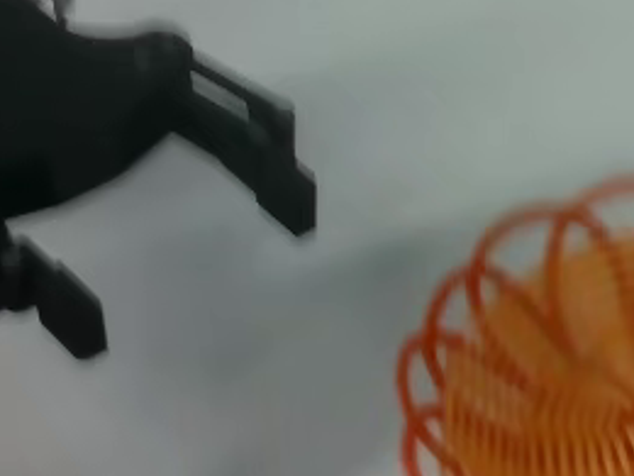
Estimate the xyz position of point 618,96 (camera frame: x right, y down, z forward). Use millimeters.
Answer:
(105, -49, 506)

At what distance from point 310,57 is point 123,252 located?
0.130 m

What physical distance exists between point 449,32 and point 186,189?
0.125 m

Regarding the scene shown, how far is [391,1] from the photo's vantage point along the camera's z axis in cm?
62.9

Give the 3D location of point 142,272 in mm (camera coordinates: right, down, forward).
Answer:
(-58, 11, 511)

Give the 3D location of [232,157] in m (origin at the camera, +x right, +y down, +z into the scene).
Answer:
(-0.022, -0.021, 0.398)

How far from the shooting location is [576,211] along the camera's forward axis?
39.3 cm

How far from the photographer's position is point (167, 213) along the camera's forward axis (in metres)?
0.539

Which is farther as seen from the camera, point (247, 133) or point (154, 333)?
point (154, 333)

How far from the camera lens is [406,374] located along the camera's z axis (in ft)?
1.167

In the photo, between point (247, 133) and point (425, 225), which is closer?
point (247, 133)

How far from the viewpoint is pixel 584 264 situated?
0.392 meters

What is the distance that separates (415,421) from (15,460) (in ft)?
0.499

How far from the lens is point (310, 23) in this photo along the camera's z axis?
0.634m

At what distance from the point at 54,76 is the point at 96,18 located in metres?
0.339

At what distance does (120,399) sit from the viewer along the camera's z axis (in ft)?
1.493

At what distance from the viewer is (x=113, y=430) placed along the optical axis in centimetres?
44.4

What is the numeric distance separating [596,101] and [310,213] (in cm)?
15.2

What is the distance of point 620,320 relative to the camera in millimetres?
388

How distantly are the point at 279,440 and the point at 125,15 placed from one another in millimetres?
341
